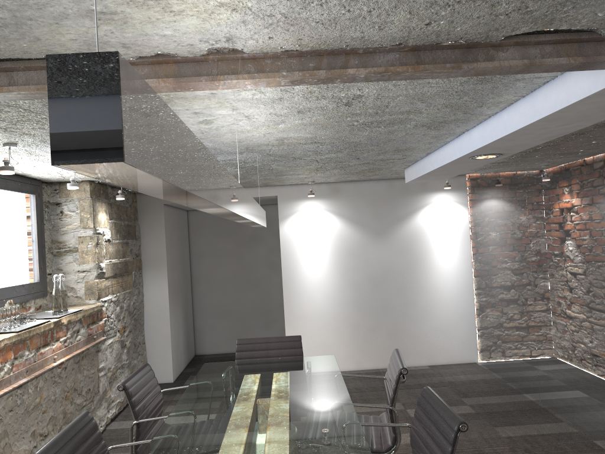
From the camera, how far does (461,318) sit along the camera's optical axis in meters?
5.99

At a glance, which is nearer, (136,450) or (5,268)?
(136,450)

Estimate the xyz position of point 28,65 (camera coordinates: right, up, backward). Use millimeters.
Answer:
(-886, 522, -1691)

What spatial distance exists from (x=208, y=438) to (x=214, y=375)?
107 centimetres

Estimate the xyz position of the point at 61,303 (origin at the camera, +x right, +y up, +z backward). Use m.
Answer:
(-1.80, -0.57, -3.90)

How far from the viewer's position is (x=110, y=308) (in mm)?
4806

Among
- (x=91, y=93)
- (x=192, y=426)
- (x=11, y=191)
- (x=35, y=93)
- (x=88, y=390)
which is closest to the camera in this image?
(x=91, y=93)

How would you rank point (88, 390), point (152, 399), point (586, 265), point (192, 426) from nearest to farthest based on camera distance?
point (192, 426) < point (152, 399) < point (586, 265) < point (88, 390)

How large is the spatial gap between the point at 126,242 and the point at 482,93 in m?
4.07

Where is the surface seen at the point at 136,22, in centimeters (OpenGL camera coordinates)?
(-45, 55, -142)

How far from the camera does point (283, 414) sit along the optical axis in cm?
248

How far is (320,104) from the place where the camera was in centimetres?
242

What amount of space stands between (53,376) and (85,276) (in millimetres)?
1137

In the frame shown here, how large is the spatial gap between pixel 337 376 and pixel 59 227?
2.86 meters

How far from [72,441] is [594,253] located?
3328 millimetres

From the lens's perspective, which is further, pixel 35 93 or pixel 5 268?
pixel 5 268

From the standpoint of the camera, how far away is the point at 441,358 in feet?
19.6

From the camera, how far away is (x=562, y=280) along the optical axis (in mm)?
4003

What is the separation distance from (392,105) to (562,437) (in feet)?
9.26

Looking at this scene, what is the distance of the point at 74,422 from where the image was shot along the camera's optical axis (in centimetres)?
217

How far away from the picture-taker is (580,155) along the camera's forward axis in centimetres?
366

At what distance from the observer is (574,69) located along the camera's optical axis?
1.80m
